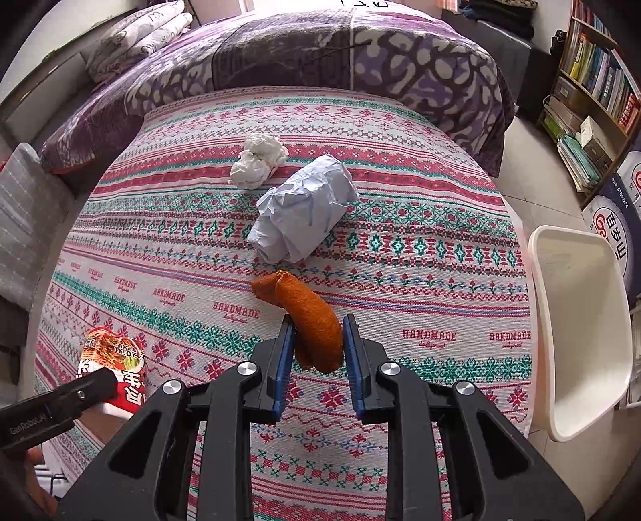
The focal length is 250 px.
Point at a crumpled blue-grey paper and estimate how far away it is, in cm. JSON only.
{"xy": [304, 209], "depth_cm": 15.4}
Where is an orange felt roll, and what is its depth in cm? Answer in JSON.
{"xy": [308, 316], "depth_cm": 10.4}
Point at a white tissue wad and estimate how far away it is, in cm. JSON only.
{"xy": [258, 160], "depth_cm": 19.9}
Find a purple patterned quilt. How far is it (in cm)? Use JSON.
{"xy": [320, 52], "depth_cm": 29.4}
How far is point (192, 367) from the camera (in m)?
0.155
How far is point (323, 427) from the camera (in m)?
0.133
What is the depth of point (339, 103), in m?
0.277
